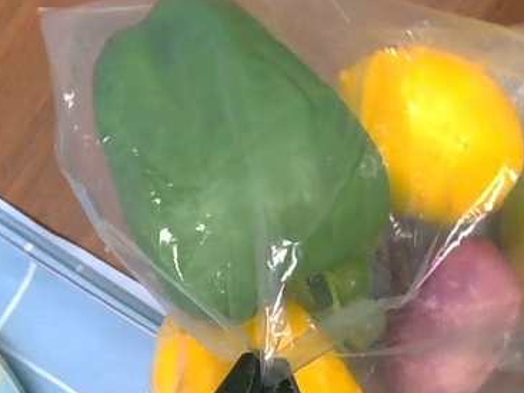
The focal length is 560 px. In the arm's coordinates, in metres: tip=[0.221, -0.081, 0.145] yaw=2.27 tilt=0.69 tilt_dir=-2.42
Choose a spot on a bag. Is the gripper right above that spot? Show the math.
Bag: pixel (453, 166)
Going straight down, the gripper lands at: (280, 283)
Error right in the image ~ 0.065 m
Error up in the image ~ 0.056 m
Image right, in the arm's axes = (cos(yaw), sin(yaw)) = (cos(2.27), sin(2.27)) = (-0.644, 0.765)
Image up, in the arm's axes = (-sin(yaw), cos(yaw)) = (-0.765, -0.644)
Move = error right * image right + error up * image up = 0.065 * (-0.644, 0.765) + 0.056 * (-0.765, -0.644) = (-0.085, 0.014) m
Goal = tip + move = (0.221, -0.081) + (-0.085, 0.014) = (0.136, -0.067) m
Distance to move = sqrt((-0.085)**2 + 0.014**2) = 0.086 m
Lined up (within 0.02 m)? 0.086 >= 0.02, so no
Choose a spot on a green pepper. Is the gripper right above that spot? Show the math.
Green pepper: pixel (250, 177)
Going straight down, the gripper lands at: (280, 283)
Error right in the image ~ -0.005 m
Error up in the image ~ 0.050 m
Image right, in the arm's axes = (cos(yaw), sin(yaw)) = (cos(2.27), sin(2.27)) = (-0.644, 0.765)
Image up, in the arm's axes = (-sin(yaw), cos(yaw)) = (-0.765, -0.644)
Move = error right * image right + error up * image up = -0.005 * (-0.644, 0.765) + 0.050 * (-0.765, -0.644) = (-0.035, -0.036) m
Goal = tip + move = (0.221, -0.081) + (-0.035, -0.036) = (0.186, -0.117) m
Distance to move = sqrt((-0.035)**2 + (-0.036)**2) = 0.050 m
Lined up (within 0.02 m)? 0.050 >= 0.02, so no
